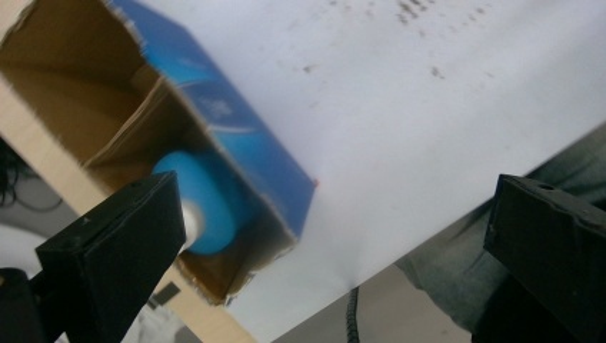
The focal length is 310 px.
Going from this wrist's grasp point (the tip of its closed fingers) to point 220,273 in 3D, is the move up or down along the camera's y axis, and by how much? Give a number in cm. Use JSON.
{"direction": "down", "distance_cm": 8.5}

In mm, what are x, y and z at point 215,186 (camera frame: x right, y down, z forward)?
(-66, 11, 231)

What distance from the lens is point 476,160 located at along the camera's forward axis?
365 mm

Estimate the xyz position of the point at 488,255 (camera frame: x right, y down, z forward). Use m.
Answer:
(0.294, 0.133, 0.491)

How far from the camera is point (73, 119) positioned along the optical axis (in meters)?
0.262

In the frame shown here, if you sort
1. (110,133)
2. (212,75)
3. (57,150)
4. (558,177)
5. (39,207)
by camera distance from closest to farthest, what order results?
(110,133), (212,75), (57,150), (558,177), (39,207)

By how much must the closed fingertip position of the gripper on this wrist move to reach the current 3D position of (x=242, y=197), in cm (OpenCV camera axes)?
(-6.0, 1.4, 14.0)

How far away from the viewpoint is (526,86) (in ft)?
1.123

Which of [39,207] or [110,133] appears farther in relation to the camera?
[39,207]

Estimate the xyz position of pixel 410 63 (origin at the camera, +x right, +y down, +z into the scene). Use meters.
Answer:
(0.121, -0.122, 0.348)

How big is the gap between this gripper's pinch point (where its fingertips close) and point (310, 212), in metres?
0.287

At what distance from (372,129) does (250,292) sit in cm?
27.5

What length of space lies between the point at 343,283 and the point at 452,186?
187mm

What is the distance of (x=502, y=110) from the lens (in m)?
0.350

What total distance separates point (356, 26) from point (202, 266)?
0.295 m

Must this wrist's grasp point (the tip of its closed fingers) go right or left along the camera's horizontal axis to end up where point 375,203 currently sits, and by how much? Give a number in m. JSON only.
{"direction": "right", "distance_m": 0.080}

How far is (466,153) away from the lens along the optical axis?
0.364 metres

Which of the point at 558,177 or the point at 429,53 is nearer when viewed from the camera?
the point at 429,53

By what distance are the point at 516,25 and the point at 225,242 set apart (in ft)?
1.213

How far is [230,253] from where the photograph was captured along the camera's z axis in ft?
1.011

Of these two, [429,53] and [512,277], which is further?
[512,277]

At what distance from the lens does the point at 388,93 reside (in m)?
0.357

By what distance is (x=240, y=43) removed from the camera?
0.361 metres

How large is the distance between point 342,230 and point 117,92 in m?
0.311

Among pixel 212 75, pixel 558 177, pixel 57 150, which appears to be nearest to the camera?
pixel 212 75

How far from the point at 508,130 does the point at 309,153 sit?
0.757 feet

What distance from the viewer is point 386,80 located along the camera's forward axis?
355 mm
